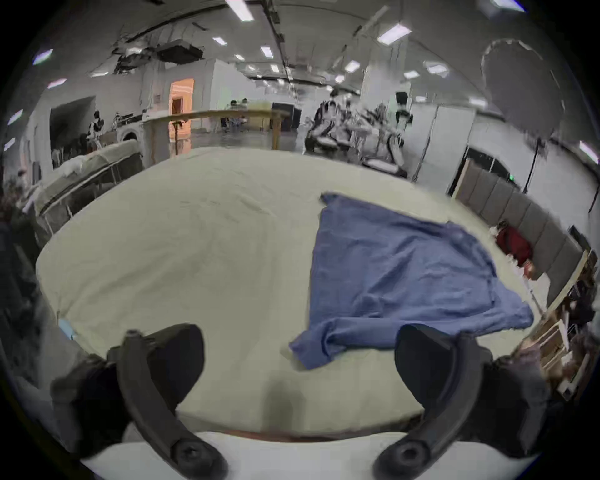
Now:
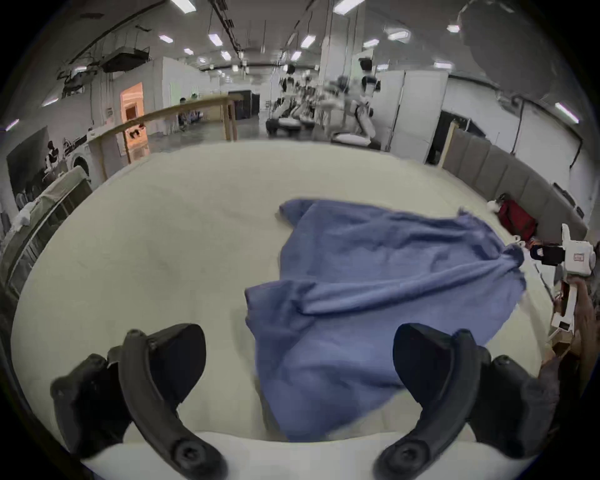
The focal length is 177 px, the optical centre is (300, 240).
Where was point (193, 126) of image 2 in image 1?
[235, 130]
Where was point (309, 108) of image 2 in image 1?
[346, 131]
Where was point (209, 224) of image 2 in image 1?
[276, 196]
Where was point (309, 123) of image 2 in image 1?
[345, 145]
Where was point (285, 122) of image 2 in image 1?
[323, 141]
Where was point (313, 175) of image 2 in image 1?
[342, 184]
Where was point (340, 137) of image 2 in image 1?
[371, 162]
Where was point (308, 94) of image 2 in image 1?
[347, 118]
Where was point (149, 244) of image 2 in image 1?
[234, 198]
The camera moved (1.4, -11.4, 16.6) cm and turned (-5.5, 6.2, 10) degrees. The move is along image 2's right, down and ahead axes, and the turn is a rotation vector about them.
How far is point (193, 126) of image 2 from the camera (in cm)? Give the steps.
In image 1: (235, 130)
Lens distortion: too large to triangulate
Depth ≈ 456.2 cm
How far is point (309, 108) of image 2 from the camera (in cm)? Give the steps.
In image 1: (346, 131)
Lens distortion: too large to triangulate
Depth ≈ 387.7 cm
